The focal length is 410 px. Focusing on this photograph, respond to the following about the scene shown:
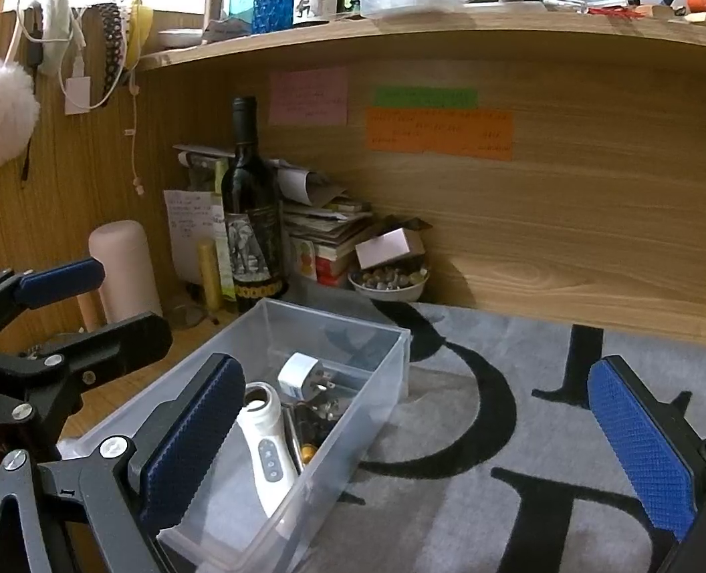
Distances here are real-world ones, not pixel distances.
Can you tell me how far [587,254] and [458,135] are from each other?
9.19 inches

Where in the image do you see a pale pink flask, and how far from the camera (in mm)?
(125,271), 463 mm

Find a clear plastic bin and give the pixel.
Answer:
[372, 371]

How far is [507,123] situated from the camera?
0.461m

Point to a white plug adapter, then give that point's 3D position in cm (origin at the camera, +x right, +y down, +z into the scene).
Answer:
(299, 374), at (-5.2, 8.3, 38.3)

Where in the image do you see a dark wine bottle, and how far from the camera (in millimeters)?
[252, 218], 473 millimeters

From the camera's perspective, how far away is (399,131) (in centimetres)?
53.8

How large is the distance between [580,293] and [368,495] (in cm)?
39.1

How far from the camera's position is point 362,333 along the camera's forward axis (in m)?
0.389

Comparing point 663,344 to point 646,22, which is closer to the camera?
point 646,22

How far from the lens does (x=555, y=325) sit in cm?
47.5

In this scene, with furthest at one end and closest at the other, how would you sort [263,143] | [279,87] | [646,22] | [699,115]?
[263,143] > [279,87] > [699,115] > [646,22]

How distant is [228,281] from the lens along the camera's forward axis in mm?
569

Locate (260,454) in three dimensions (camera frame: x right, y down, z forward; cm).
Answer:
(-7.7, 13.4, 30.7)

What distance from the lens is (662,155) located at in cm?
37.4

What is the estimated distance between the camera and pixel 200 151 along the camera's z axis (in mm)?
538

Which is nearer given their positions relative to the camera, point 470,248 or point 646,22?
point 646,22

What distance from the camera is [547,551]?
0.727ft

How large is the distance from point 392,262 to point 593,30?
1.280 ft

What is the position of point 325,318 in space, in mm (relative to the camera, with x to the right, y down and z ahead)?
(-27, 32, 402)

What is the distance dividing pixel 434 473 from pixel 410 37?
0.366 metres
